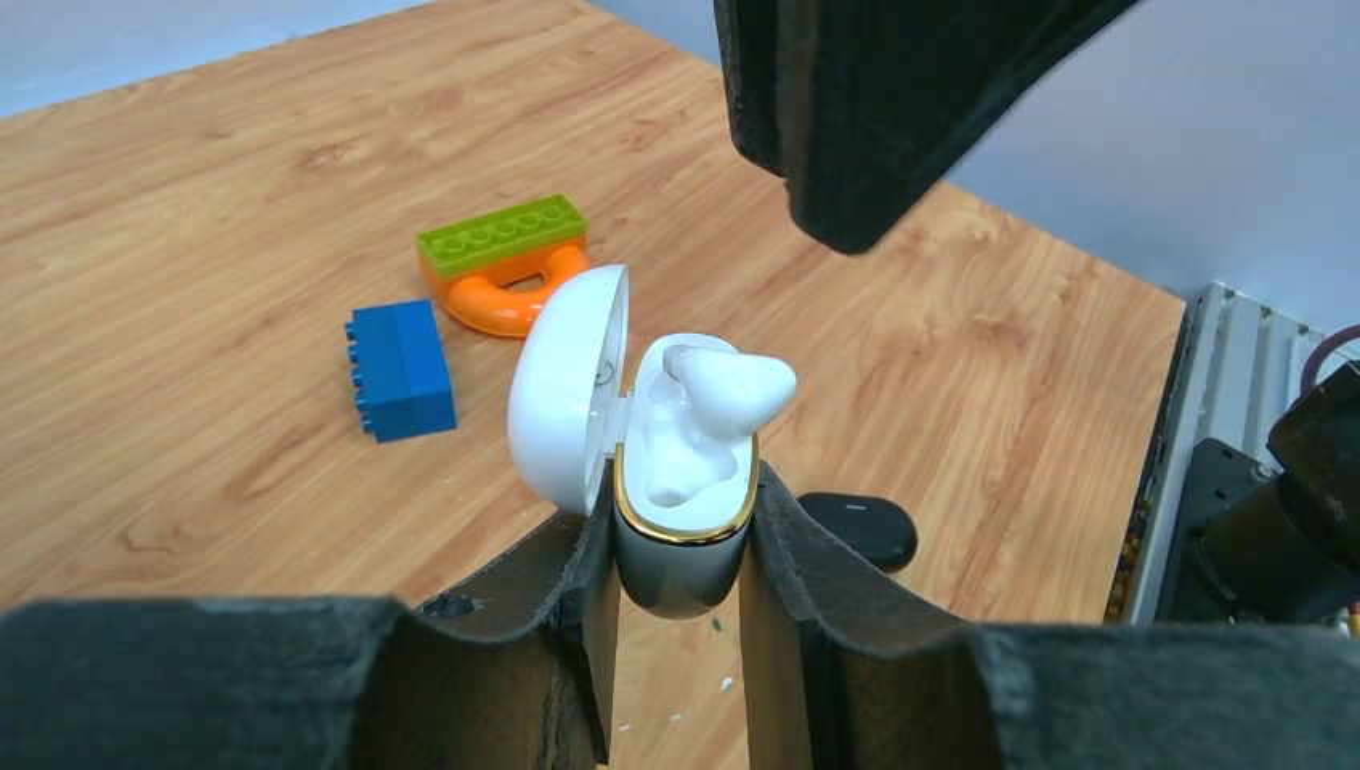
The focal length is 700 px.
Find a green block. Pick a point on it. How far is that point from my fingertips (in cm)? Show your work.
Where the fingertips would meet: pixel (686, 473), depth ≈ 14.9 cm
Green block: pixel (469, 244), depth ≈ 39.9 cm
Ahead = object depth - fingertip depth = 39.9 - 14.9 = 25.0 cm
Right of the fingertips ≈ -12.7 cm
Down from the fingertips ≈ -10.2 cm
Total distance = sqrt(ahead^2 + right^2 + down^2) = sqrt(25.0^2 + (-12.7)^2 + (-10.2)^2) = 29.8 cm
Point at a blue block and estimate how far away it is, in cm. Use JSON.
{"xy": [403, 385], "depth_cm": 32.5}
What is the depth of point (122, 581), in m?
0.28
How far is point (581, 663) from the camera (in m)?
0.08
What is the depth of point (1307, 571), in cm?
32.4
